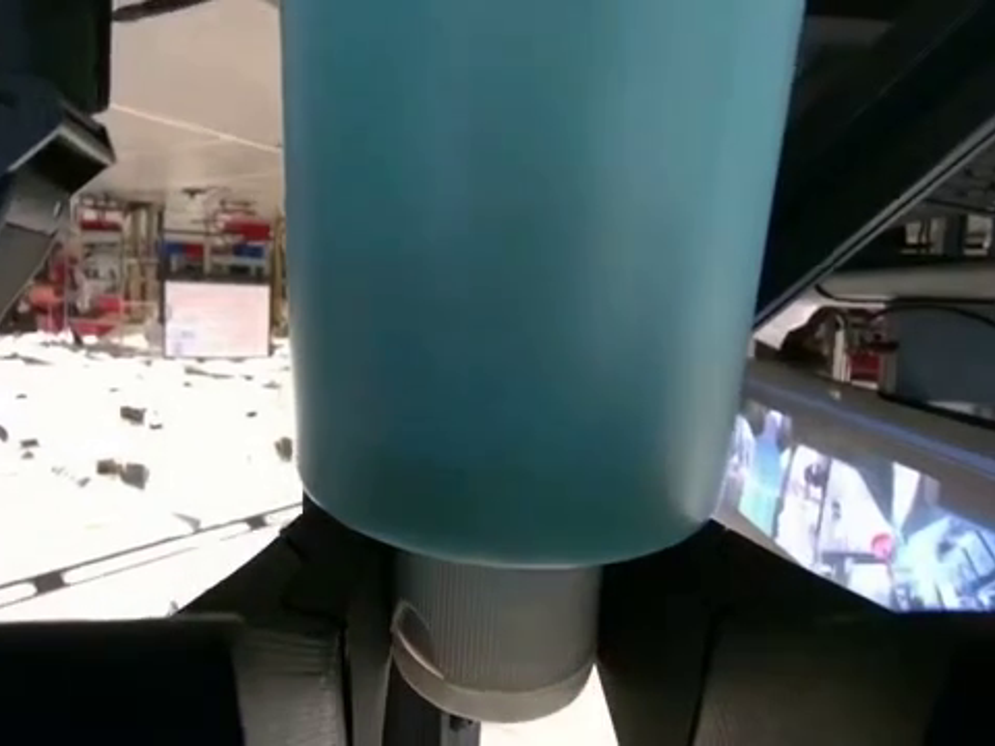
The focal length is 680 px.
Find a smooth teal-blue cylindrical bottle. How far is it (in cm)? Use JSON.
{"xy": [533, 144], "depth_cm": 6.0}
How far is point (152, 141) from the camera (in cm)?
339.7
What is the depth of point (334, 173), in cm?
6.7
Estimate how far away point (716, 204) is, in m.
0.065
